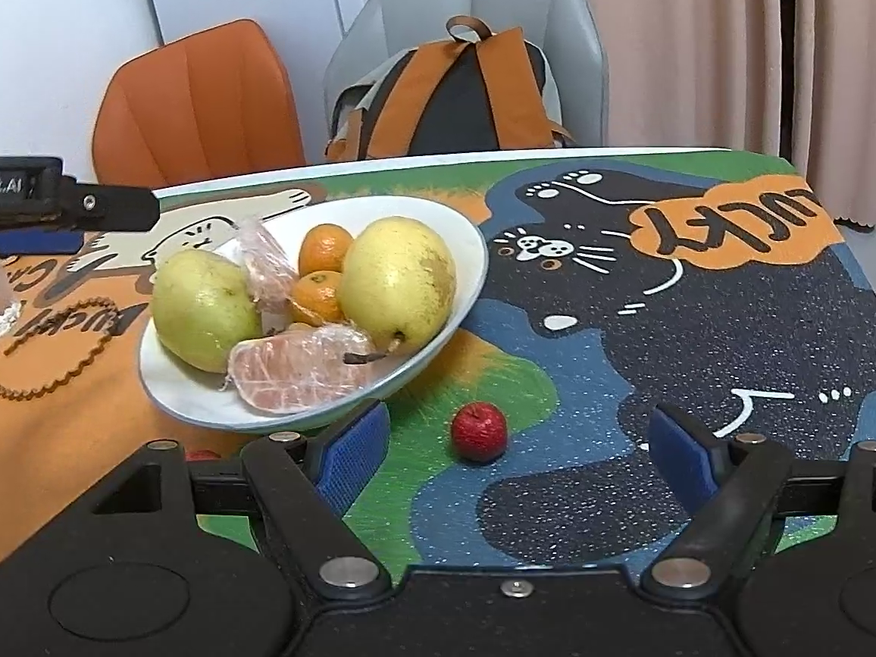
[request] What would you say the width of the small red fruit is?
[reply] 25mm
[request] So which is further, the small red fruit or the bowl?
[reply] the bowl
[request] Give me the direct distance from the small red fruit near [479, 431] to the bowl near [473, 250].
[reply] 108mm
